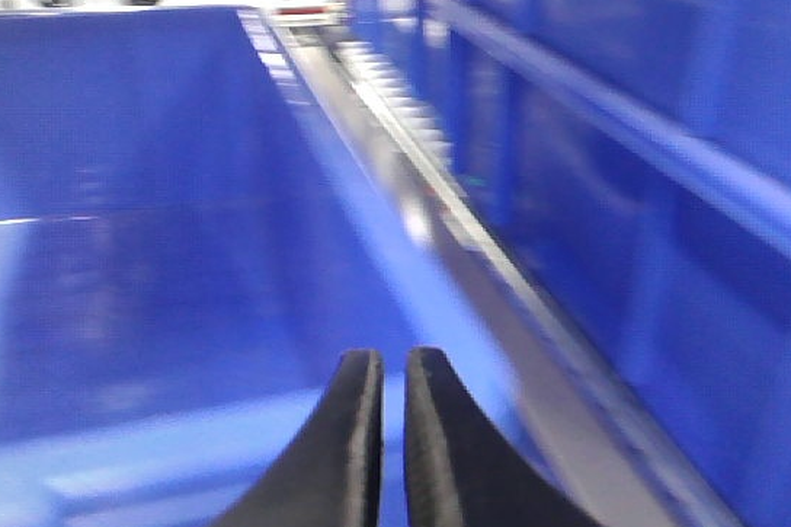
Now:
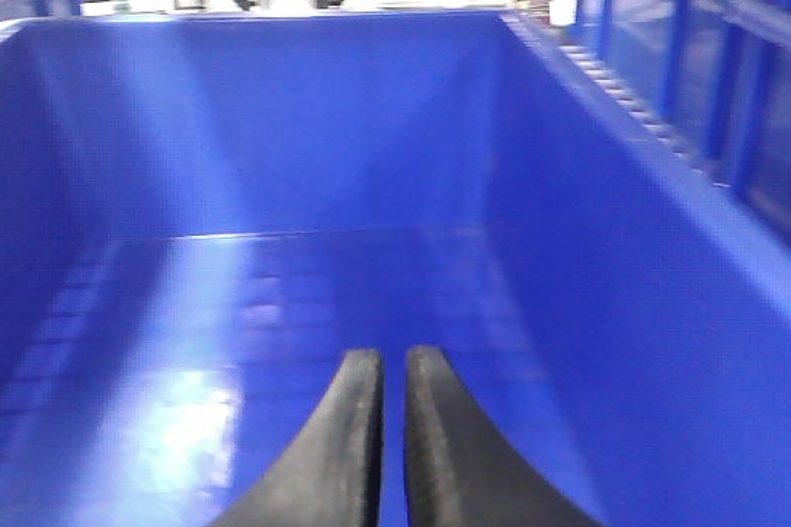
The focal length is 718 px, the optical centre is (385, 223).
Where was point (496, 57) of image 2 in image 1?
[243, 49]
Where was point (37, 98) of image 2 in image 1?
out of view
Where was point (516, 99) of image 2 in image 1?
[256, 83]
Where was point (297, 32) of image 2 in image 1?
[54, 28]
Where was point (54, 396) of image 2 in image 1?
out of view
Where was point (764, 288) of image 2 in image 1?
[347, 196]
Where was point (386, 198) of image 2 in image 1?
[158, 179]
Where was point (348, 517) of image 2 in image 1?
on the gripper
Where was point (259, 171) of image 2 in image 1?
[30, 160]
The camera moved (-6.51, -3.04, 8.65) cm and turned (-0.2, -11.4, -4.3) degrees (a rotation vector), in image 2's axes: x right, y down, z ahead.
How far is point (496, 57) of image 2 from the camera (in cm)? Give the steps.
Match in image 1: (243, 49)
Lens distortion: small
Without the rotation = (243, 49) rotated by (0.2, 11.4, 4.3) degrees = (401, 45)
Disparity in x = 401 - 496 = -95 px
Pixels from centre = 401 - 385 = 16 px
Depth = (focal length * move right - pixels from centre * move ahead) / disparity = (718 * (-6.51) - 16 * 8.65) / (-95) = (-4674.18 - 138.4) / (-95) = -4812.58 / (-95) = 50.7 cm
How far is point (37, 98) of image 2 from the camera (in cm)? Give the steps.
Match in image 1: out of view, so can't triangulate
Depth by eye ≈ 48.5 cm
